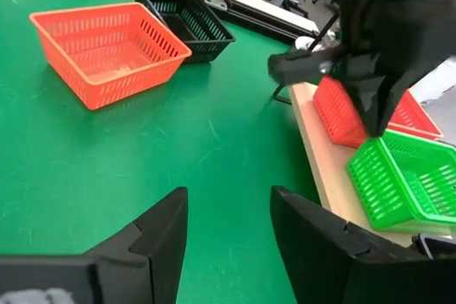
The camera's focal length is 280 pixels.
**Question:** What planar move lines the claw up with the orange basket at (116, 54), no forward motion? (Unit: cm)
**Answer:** 13 centimeters to the left, then 4 centimeters up

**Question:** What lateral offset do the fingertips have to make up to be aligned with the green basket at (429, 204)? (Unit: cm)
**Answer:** 28 centimeters to the right

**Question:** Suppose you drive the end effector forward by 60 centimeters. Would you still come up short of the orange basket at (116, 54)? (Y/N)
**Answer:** N

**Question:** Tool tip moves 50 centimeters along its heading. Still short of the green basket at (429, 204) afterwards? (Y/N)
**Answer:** N

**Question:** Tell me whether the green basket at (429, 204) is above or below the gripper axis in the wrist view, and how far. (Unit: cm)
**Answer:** 14 centimeters down

